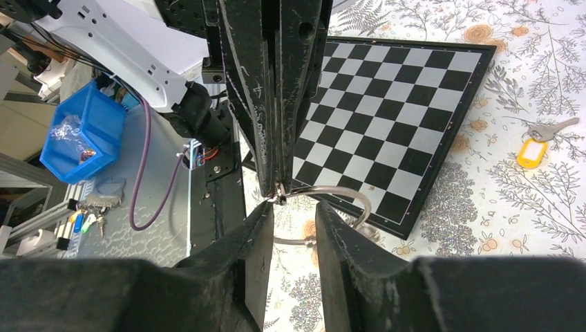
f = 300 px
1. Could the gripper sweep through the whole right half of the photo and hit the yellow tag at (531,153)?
yes
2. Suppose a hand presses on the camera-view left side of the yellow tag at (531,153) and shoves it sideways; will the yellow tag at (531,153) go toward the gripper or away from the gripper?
away from the gripper
